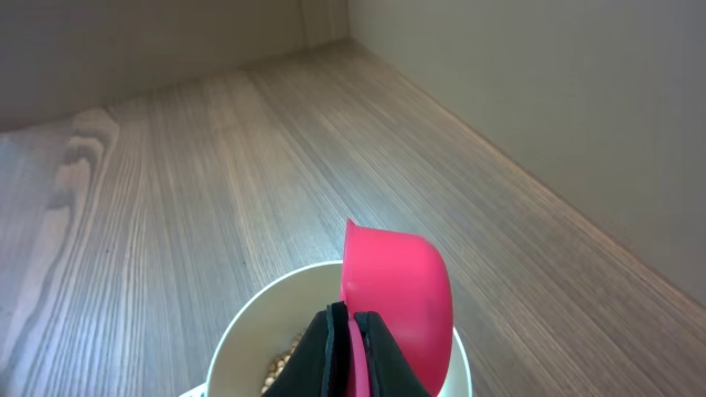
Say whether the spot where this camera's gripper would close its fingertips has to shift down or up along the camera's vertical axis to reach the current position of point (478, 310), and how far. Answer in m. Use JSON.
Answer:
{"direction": "down", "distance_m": 0.077}

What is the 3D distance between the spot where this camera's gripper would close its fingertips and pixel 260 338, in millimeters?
209

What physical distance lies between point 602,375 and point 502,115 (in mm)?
324

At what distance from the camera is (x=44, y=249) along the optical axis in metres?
0.477

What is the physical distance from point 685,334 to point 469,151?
30.7 cm

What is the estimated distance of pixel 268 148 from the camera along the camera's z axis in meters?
0.586

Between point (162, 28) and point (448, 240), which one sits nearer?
point (448, 240)

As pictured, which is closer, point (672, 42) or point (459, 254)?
point (672, 42)

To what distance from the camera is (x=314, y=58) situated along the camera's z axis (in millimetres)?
815

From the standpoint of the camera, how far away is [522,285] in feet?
1.202

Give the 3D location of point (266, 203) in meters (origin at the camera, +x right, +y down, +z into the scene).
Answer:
(-0.114, 0.008, 0.493)

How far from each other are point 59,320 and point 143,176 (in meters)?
0.243

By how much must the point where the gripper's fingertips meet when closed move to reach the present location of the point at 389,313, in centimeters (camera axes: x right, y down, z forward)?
(1.3, 0.2, 1.9)

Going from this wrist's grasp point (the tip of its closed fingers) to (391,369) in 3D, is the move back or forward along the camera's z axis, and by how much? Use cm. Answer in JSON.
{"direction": "back", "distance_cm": 3.2}

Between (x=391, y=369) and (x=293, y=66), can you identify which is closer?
(x=391, y=369)

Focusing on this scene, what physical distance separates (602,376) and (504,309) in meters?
0.090

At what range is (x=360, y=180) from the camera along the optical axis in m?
0.506

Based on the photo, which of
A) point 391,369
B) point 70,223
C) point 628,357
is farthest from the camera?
point 70,223

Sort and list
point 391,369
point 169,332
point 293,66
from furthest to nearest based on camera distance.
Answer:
point 293,66 > point 169,332 > point 391,369

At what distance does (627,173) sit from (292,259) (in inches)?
14.31

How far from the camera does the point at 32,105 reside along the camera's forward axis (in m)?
0.716

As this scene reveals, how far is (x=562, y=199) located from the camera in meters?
0.440

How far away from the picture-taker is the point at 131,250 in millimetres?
459

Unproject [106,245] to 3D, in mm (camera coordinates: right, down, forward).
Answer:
(-322, 63, 471)

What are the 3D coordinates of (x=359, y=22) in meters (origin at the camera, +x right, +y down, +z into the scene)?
(0.022, -0.397, 0.807)

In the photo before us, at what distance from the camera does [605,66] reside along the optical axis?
1.106ft

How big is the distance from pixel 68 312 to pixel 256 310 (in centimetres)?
28.4
